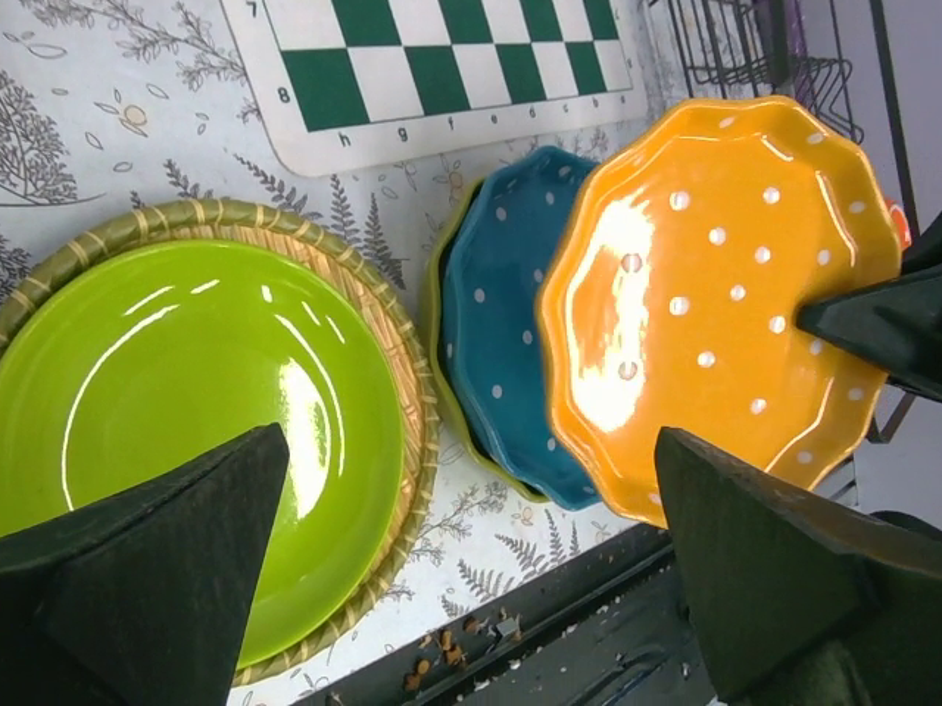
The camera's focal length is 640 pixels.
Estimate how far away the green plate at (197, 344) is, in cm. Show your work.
Physical size ≈ 15.0 cm
Edges: (16, 339), (388, 523)
Apparent size = √((388 − 16)² + (523 − 339)²) = 415 px
Depth = focal length × physical size ÷ apparent size = 640 × 15.0 ÷ 415 = 23.1 cm
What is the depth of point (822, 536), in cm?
8.1
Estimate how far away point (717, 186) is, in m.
0.276
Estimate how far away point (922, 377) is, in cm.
29.6
